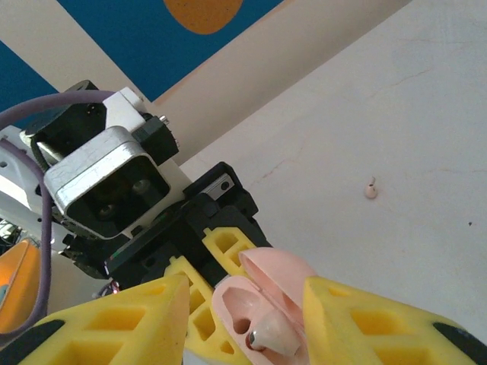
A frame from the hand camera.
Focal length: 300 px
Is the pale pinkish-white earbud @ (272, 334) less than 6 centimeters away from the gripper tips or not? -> yep
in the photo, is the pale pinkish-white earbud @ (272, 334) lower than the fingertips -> yep
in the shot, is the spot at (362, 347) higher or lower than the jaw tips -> lower
